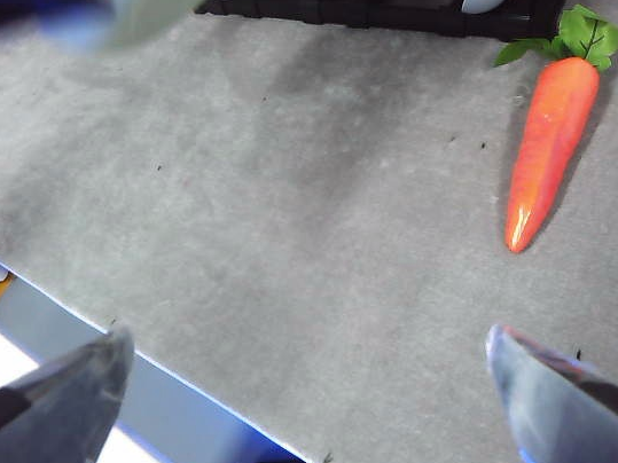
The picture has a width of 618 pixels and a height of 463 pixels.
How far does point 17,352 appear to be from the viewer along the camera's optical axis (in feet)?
1.535

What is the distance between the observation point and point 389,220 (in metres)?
0.386

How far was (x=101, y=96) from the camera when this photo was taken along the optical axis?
1.974 ft

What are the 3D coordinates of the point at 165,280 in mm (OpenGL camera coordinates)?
(-121, -41, -437)

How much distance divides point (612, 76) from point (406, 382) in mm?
266

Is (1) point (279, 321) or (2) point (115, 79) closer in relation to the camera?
(1) point (279, 321)

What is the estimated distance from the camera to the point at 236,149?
479 mm

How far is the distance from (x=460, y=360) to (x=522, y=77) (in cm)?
22.9

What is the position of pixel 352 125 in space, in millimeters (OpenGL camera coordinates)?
(37, 91, -443)

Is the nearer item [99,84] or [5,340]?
[5,340]

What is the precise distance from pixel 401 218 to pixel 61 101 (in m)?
0.462

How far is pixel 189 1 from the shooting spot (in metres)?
0.294

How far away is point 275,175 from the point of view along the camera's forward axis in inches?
17.60

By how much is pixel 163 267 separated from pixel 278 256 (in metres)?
0.108

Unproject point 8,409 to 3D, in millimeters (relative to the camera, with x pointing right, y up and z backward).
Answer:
(-50, -30, -87)

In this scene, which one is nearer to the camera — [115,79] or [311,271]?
[311,271]

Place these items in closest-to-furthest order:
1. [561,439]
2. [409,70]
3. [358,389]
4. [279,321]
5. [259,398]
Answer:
[561,439]
[358,389]
[259,398]
[279,321]
[409,70]

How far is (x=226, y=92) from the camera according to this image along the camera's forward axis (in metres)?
0.525

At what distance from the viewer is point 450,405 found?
0.310 m

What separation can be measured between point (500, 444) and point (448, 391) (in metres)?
0.040

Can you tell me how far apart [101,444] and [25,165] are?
0.562 meters

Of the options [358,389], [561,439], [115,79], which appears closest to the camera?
[561,439]

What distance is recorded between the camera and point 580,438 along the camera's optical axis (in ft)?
0.315
